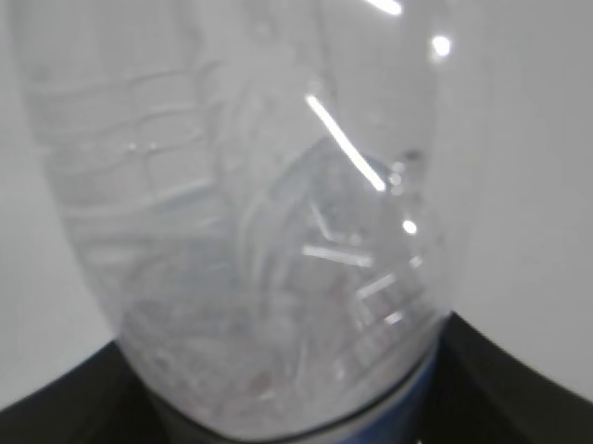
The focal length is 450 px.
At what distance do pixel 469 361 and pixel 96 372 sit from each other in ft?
0.212

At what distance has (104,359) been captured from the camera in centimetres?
8.3

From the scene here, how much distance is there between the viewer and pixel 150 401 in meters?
0.085

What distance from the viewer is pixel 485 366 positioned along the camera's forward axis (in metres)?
0.079

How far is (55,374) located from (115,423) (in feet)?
1.003

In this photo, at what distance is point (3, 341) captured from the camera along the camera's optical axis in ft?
0.927

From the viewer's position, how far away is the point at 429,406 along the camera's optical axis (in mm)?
98

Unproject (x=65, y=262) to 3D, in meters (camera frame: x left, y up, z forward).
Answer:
(0.171, -0.042, 0.336)

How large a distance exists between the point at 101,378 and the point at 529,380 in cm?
7.0

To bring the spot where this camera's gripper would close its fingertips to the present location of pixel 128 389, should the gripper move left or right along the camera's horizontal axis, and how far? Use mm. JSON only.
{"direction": "left", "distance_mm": 26}

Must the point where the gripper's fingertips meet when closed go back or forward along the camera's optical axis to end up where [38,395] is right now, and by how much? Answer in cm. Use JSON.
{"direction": "back", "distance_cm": 5.0}

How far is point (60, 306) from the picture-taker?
33.0 cm

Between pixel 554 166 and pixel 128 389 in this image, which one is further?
pixel 554 166

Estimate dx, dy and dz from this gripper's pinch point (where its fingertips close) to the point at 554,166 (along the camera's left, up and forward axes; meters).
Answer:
(-0.200, 0.055, 0.236)

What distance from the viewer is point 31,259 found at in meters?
0.306

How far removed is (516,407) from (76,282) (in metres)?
0.346

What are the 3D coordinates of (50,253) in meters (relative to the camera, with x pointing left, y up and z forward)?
(0.175, -0.034, 0.323)

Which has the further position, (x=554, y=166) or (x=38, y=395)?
(x=554, y=166)

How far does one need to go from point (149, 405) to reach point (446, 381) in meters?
0.056

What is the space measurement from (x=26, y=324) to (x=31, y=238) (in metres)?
0.056

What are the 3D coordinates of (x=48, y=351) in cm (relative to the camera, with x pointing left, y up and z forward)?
(17.3, -10.1, 31.8)

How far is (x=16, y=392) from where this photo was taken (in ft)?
0.949

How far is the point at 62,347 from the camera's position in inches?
13.01
